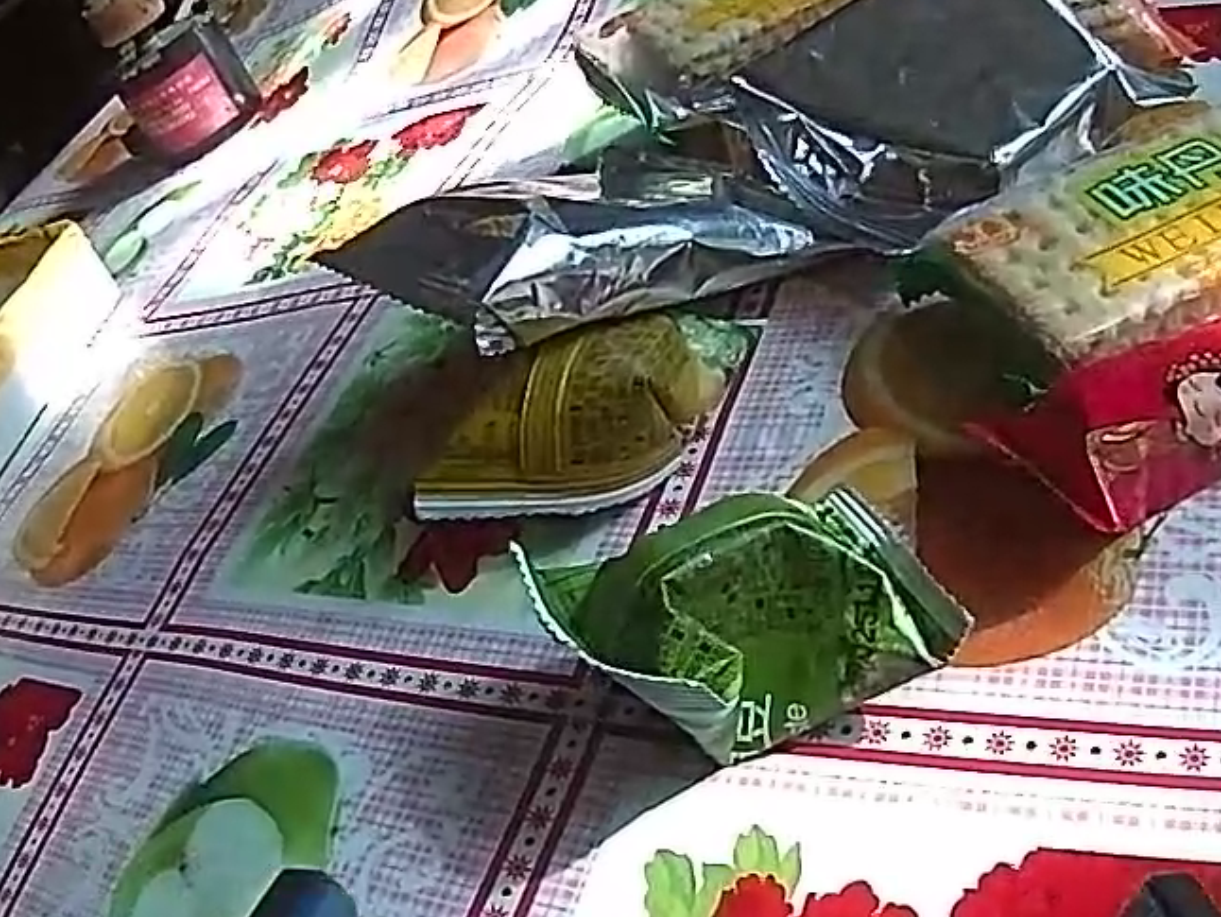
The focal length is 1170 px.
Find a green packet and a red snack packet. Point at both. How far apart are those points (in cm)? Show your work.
Green packet: at (755, 617), depth ≈ 16.7 cm
Red snack packet: at (1133, 430), depth ≈ 17.0 cm
Offset in the image plane ≈ 6.4 cm
Depth offset = 17.0 - 16.7 = 0.3 cm
Straight-line distance = sqrt(offset in the image plane^2 + depth offset^2) = sqrt(6.4^2 + 0.3^2) = 6.4 cm
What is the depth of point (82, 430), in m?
0.331
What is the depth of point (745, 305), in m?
0.248
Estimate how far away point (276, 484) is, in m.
0.266
